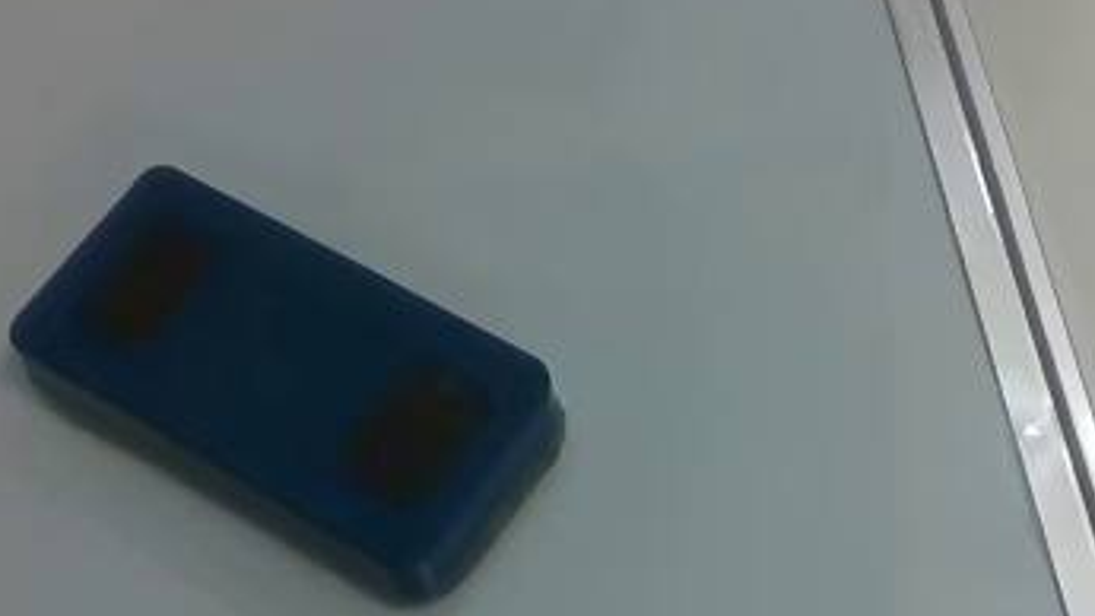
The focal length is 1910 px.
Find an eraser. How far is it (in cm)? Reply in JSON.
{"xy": [287, 376], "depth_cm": 39.5}
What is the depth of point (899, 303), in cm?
41.6
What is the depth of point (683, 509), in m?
0.40
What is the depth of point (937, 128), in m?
0.44
